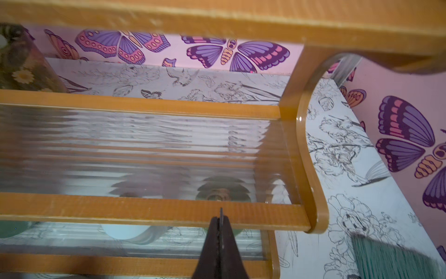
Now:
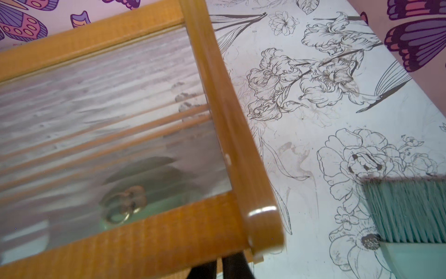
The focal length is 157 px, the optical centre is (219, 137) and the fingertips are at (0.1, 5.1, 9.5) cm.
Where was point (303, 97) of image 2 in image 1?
[316, 164]
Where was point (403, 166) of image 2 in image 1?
[381, 234]
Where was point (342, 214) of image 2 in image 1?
[335, 253]
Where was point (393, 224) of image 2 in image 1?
[371, 270]
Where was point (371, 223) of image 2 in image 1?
[355, 266]
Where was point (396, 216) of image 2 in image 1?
[372, 265]
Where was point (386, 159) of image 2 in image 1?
[369, 225]
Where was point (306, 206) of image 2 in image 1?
[310, 239]
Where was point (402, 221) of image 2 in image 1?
[377, 270]
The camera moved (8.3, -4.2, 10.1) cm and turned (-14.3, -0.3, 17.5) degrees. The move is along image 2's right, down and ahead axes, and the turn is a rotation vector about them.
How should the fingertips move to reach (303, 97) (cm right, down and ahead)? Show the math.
Match in image 1: (316, 164)
Lens distortion: small
Corrected for the turn = (316, 164) rotated by (14.3, 0.3, -17.5) degrees = (316, 94)
Shift in x = 316 - 303 = 13 px
Pixels from centre = 316 - 219 = 97 px
Depth = (focal length * move right - pixels from centre * move ahead) / shift = (157 * 8.3 - 97 * 10.1) / 13 = (1303.1 - 979.7) / 13 = 323.4 / 13 = 24.9 cm
Right of the camera ~ 13.4 cm
Down from the camera ~ -5.9 cm
From the fingertips = (right, down, depth) - fingertips = (13.4, -5.9, 24.9) - (0.1, 5.1, 9.5) = (13.3, -11.0, 15.4) cm
Between the fingers? no
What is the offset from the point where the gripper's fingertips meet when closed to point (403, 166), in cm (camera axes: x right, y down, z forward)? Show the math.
Match in image 1: (381, 234)
Lens distortion: small, but non-square pixels can throw off triangulation
Depth ~ 20.3 cm
Right of the camera ~ 24.0 cm
Down from the camera ~ 3.6 cm
From the fingertips = (right, down, depth) - fingertips = (24.0, 3.6, 20.3) - (0.1, 5.1, 9.5) = (23.9, -1.5, 10.8) cm
Between the fingers? no
